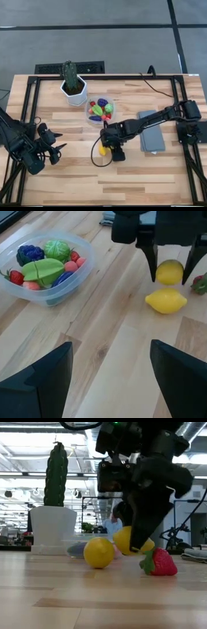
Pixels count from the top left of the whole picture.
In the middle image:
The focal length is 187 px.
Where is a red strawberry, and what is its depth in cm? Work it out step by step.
Pixel: (203, 283)
Edges: (200, 294), (205, 273)
Size in the image = sqrt((205 - 200)^2 + (294 - 273)^2) = 22 px
Physical size ≈ 3.8 cm
Depth = focal length * physical size / size in the image = 187 * 3.8 / 22 = 32.3 cm
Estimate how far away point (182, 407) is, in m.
0.075
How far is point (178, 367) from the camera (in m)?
0.076
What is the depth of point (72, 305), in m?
0.342
